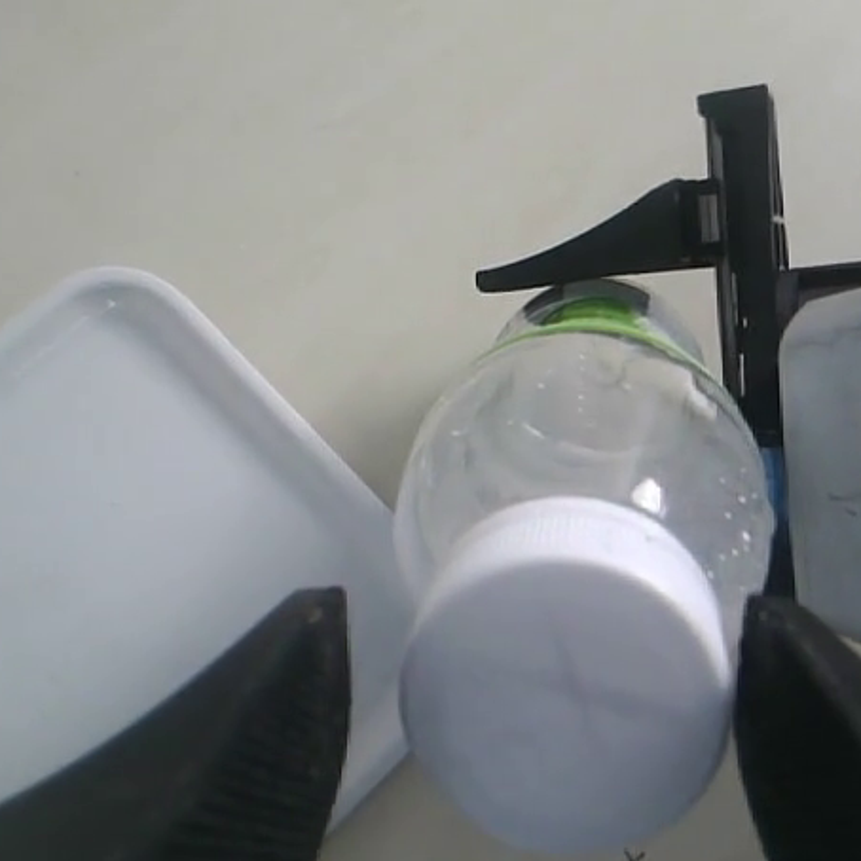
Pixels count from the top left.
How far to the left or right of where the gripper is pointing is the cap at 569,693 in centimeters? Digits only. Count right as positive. 0.1
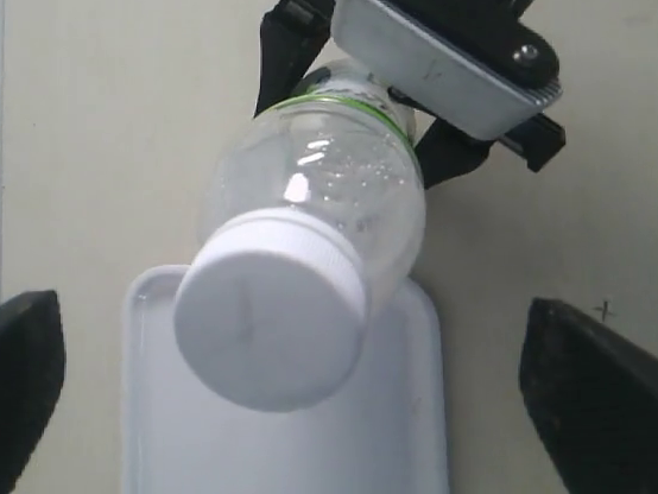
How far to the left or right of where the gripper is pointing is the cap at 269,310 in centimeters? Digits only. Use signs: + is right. -0.6
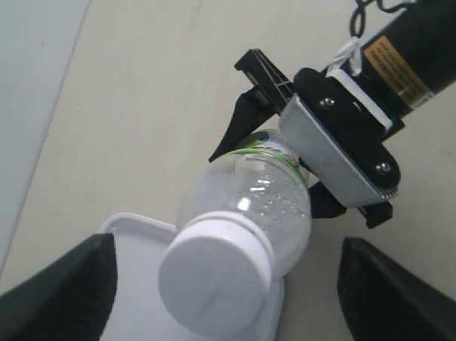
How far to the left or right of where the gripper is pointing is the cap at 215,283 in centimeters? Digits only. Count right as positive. -0.6
